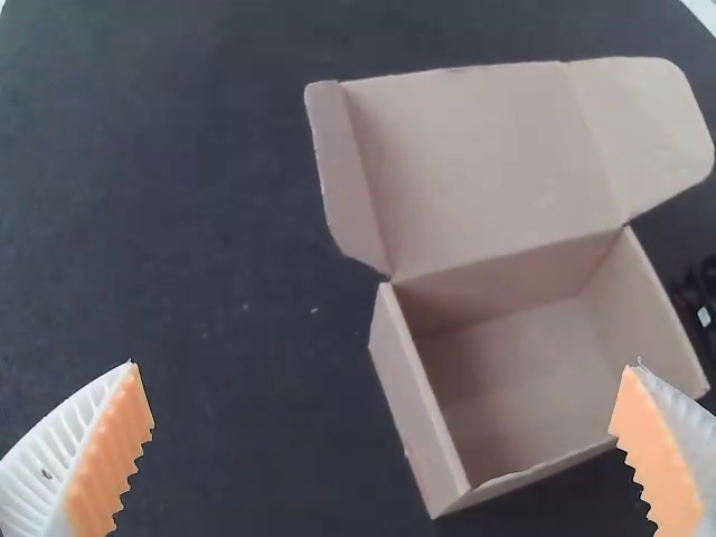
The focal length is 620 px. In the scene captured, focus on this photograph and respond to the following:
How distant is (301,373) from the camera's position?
1.323ft

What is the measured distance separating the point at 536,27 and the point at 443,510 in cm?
55.3

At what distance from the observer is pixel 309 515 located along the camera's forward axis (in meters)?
0.354

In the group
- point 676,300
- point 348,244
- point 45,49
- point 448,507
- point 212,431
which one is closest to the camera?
point 348,244

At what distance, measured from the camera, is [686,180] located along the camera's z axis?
324 millimetres

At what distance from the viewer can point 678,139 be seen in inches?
12.95

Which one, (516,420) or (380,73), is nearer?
(516,420)

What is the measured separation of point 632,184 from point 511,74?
10.8cm

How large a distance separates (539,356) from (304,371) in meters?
0.165

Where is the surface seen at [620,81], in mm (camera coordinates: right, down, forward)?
(153, -129, 357)

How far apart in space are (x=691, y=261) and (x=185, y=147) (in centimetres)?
45.7

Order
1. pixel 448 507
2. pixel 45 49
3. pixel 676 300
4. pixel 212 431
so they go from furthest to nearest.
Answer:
pixel 45 49 > pixel 676 300 > pixel 212 431 > pixel 448 507

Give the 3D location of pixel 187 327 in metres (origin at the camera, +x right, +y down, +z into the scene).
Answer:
(-0.138, 0.033, 0.410)

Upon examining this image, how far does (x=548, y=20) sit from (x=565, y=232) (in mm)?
423

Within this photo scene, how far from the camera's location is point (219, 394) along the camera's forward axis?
0.388m

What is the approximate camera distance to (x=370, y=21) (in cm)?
61.6

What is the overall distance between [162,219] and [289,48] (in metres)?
0.236

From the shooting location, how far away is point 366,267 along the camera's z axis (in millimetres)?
450

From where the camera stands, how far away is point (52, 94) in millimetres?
522

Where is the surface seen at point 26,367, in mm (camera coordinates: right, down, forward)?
(-264, 65, 376)

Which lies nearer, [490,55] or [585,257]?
[585,257]

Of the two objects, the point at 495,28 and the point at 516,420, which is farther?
the point at 495,28

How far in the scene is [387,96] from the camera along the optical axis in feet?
1.187
